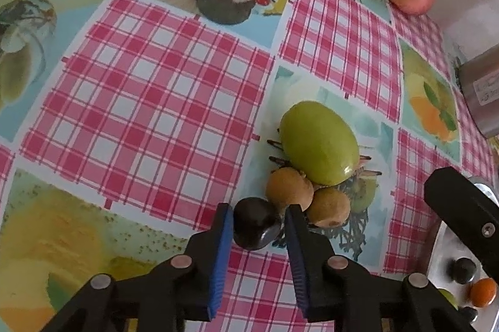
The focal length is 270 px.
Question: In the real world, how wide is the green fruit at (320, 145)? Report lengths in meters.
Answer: 0.050 m.

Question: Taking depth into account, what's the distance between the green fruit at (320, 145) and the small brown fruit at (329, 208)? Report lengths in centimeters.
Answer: 3.7 cm.

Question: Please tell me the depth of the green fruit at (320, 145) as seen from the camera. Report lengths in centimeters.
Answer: 13.6 cm.

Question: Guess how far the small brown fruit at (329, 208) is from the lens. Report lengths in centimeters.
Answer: 14.2 cm.

